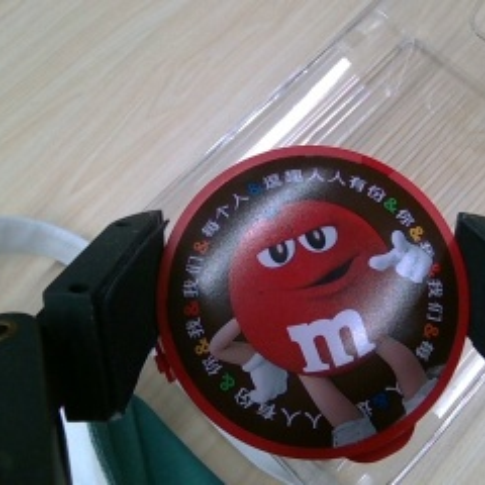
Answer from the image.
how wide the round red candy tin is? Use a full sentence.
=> To fit around the round red candy tin, the fingers should spread 5.8 cm.
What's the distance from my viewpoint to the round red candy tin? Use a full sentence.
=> The estimated depth of the round red candy tin from the camera is 8.2 cm.
